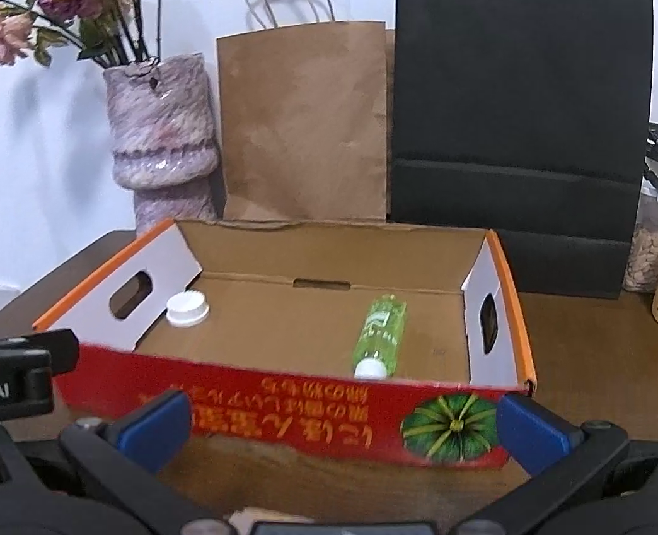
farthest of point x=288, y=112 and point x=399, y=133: Point x=288, y=112
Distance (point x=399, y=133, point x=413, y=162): 31 millimeters
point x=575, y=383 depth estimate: 318 millimeters
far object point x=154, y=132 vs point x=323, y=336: Point x=154, y=132
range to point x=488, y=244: 403 millimeters
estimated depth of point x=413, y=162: 435 millimeters
